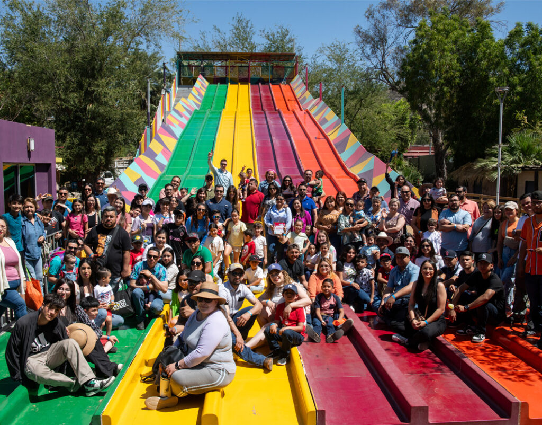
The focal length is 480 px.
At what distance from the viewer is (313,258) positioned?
7.62 meters

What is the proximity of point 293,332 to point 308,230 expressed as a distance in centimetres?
328

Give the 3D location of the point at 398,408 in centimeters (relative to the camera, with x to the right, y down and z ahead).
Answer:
(123, 189, 464)

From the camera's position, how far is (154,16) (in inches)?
1251

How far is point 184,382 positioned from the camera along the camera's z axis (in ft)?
14.9

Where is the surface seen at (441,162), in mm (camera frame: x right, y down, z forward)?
(9151, -2682, 25672)

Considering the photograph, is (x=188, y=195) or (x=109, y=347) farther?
(x=188, y=195)

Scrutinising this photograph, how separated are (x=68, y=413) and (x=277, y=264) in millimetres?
2900

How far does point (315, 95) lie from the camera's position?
40.3 meters

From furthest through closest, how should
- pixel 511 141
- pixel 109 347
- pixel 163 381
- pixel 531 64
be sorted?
pixel 531 64
pixel 511 141
pixel 109 347
pixel 163 381

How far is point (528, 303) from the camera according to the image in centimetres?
733

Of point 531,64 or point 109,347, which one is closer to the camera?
point 109,347

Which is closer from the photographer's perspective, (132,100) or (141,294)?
(141,294)

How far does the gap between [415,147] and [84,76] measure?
4135cm

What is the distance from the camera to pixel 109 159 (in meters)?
23.5

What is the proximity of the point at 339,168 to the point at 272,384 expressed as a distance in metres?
11.1

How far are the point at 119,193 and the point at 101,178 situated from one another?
1340 millimetres

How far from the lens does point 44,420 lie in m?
4.59

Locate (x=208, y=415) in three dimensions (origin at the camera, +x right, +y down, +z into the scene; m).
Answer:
(-0.55, 1.80, 4.26)

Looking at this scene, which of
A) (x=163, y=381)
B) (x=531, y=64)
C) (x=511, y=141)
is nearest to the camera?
(x=163, y=381)

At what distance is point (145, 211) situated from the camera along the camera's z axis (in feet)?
27.0

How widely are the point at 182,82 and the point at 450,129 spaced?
15.0 m

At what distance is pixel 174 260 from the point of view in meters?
7.50
